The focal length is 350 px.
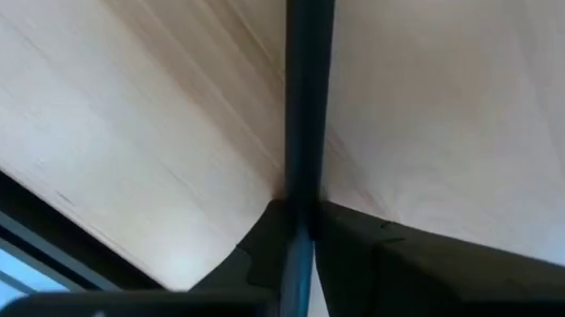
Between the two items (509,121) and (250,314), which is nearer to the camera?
(250,314)

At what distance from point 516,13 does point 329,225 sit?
0.203 ft

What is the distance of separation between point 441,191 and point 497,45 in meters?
0.040

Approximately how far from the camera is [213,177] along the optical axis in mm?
101

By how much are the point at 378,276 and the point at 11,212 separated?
121 mm

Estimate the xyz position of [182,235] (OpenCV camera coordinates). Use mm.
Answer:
(-33, 25, 113)

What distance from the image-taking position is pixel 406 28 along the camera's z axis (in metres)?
0.075

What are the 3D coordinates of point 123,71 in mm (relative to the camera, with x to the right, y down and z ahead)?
(-40, -22, 86)

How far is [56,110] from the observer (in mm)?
94

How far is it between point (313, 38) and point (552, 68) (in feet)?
0.171

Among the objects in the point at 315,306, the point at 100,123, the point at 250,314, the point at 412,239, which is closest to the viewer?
the point at 250,314

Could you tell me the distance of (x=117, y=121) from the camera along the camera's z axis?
0.308 ft

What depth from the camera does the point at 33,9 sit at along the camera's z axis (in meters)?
0.079

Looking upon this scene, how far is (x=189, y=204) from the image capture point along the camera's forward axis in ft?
0.348

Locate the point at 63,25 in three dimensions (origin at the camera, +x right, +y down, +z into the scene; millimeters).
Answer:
(-52, -32, 81)

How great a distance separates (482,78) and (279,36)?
0.153 feet

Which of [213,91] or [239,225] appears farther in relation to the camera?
[239,225]

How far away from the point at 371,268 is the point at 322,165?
3.4cm

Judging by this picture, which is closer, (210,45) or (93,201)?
(210,45)

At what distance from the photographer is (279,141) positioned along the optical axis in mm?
93

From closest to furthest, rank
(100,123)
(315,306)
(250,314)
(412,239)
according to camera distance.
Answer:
(250,314) < (412,239) < (100,123) < (315,306)

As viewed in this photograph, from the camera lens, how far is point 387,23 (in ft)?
0.244

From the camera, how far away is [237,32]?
0.078 metres
